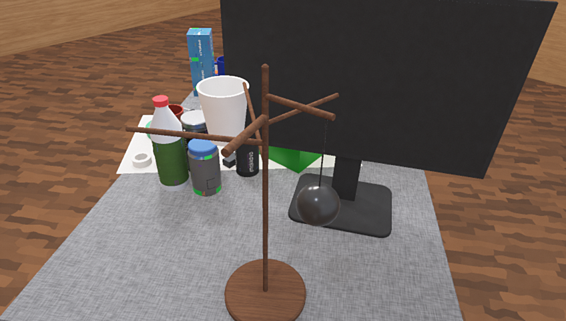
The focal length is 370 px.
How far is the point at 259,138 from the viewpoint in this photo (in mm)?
513

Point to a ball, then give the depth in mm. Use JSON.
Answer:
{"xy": [318, 204], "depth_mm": 418}

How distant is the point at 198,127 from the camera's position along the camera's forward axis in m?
0.838

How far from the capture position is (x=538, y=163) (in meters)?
2.060

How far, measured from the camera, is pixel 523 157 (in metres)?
2.106

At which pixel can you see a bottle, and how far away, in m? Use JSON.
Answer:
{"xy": [169, 148], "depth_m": 0.793}

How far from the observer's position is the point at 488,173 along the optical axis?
1.970 m

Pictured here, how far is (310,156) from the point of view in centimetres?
94.5

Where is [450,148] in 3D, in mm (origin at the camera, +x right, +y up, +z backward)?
(314, 23, -696)

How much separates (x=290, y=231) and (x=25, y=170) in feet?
5.691

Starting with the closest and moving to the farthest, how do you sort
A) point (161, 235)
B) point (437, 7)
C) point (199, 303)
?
point (437, 7), point (199, 303), point (161, 235)

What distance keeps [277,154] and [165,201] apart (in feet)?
0.968

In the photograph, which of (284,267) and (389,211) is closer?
(284,267)

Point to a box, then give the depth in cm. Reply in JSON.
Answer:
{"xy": [200, 55], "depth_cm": 118.9}

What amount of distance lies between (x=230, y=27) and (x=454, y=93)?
16.13 inches

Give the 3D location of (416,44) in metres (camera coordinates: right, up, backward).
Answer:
(0.219, 0.190, -0.608)

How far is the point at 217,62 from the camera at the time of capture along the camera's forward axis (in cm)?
133.8

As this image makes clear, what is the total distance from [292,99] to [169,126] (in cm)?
26.5

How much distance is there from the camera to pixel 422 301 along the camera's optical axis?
64.0 centimetres

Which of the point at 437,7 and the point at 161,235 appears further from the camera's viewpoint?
the point at 161,235
